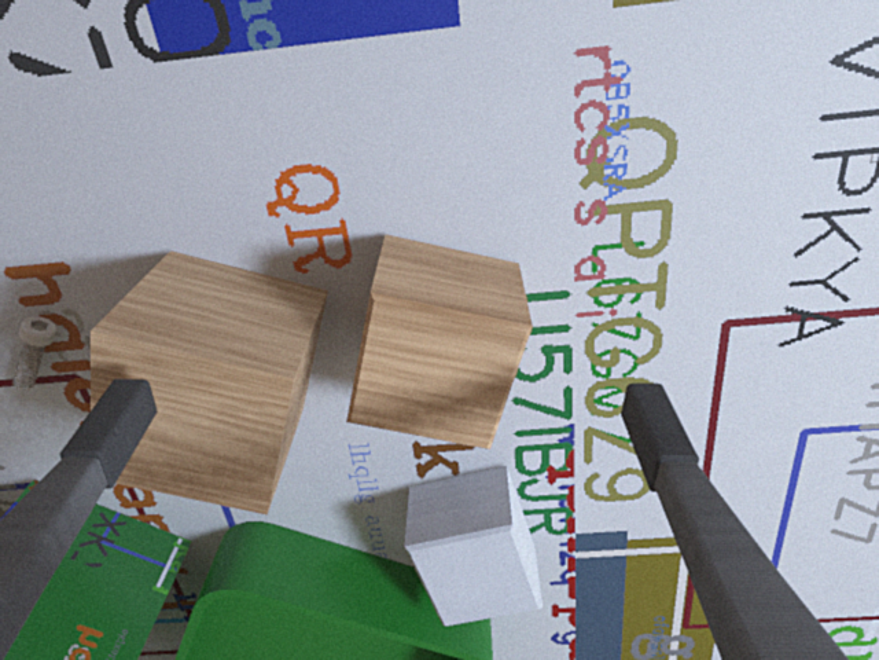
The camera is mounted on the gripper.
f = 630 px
<question>Do you know how far the fingertips are from the bolt? (Unit: cm)</question>
<answer>roughly 12.4 centimeters</answer>
<question>Is the box at (102, 591) leftwards compared to the claw? (Y/N)</question>
<answer>Y</answer>
<question>If I wanted my jaws lined up with the cube at (212, 376), how far would I slide sideways? (Unit: cm)</question>
<answer>left 4.2 centimeters</answer>
<question>Along the approach direction, how far is the block at (473, 547) past the fingertips? (Unit: cm)</question>
<answer>roughly 2.0 centimeters</answer>
<question>To grab the block at (473, 547), do I steer left or right?</question>
<answer>right</answer>
<question>how much do we shift the wrist sideways to center the fingers on the surface at (827, 161)
(Unit: cm)</question>
<answer>right 11.4 centimeters</answer>
<question>In gripper-forward terms, how far away is the box at (102, 591) from the tips? (Unit: cm)</question>
<answer>roughly 2.0 centimeters</answer>
